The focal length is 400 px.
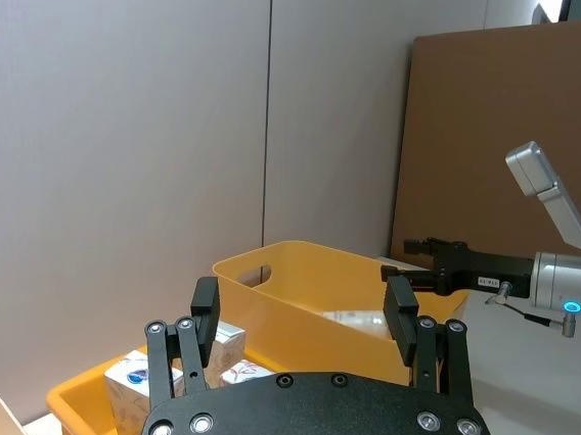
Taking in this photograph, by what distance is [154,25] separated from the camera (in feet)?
1.424

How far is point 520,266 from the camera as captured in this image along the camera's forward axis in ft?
1.341

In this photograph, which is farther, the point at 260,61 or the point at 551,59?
the point at 551,59

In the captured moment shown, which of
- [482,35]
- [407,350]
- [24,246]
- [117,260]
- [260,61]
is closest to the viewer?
[407,350]

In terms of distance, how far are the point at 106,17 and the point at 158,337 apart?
14.47 inches

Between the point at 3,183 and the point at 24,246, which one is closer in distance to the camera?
the point at 3,183

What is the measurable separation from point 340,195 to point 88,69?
20.12 inches

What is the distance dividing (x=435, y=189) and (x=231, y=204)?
1.735 ft

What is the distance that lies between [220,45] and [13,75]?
0.791ft

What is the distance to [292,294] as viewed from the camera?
2.249 feet

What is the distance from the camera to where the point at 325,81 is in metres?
0.685

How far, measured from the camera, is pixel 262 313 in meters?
0.479

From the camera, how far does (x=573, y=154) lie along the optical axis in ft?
2.416

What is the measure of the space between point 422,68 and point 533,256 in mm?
458

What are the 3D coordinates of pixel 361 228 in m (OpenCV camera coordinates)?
(0.157, 0.024, 0.890)

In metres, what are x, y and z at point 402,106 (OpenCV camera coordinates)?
(0.257, -0.255, 0.922)

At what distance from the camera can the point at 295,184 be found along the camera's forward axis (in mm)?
678

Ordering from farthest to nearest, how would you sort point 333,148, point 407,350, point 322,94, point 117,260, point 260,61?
1. point 333,148
2. point 322,94
3. point 260,61
4. point 117,260
5. point 407,350

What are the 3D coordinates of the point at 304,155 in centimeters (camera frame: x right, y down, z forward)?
(2.3, -10.5, 68.2)

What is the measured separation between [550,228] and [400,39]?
0.491m

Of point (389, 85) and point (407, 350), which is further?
point (389, 85)

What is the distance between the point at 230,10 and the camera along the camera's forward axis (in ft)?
1.663

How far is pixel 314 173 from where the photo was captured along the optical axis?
0.716 metres
